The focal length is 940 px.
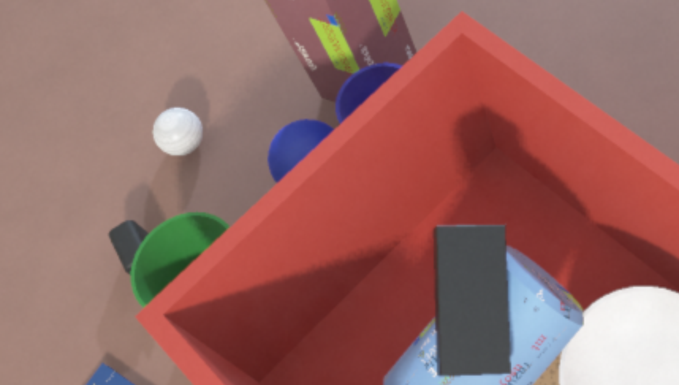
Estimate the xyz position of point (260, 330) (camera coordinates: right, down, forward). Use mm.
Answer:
(-58, 102, 710)

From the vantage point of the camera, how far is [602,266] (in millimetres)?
715

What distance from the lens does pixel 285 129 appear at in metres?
0.786

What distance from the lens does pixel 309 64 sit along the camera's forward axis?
81.0cm

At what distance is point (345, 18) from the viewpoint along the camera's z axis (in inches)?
28.52

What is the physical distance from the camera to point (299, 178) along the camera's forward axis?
0.631 meters

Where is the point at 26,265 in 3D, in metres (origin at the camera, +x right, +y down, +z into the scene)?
(-0.275, 0.064, 0.877)

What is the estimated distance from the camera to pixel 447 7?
0.872 meters

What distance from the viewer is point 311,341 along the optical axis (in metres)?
0.760

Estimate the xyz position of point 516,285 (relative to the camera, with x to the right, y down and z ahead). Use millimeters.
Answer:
(113, 60, 593)

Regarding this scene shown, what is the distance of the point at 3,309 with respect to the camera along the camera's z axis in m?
0.863

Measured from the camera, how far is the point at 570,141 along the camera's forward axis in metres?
0.636
